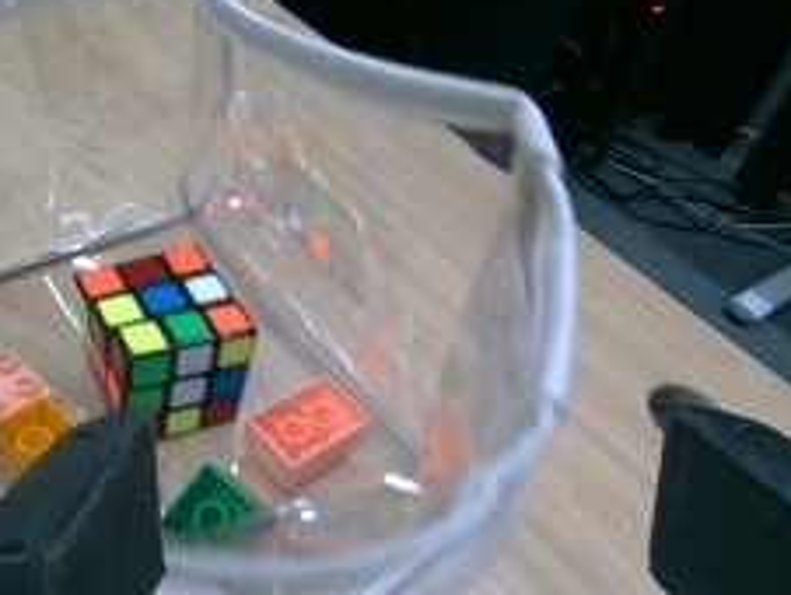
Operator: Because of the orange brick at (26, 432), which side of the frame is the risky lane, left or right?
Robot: Left
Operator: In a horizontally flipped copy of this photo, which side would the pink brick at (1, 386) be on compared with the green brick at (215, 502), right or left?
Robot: Right
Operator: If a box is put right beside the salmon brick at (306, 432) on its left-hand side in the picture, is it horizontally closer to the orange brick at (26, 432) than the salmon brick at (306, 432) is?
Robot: Yes
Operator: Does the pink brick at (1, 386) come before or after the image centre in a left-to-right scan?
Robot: Before
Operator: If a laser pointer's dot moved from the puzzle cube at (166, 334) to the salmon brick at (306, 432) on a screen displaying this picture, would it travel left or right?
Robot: Right
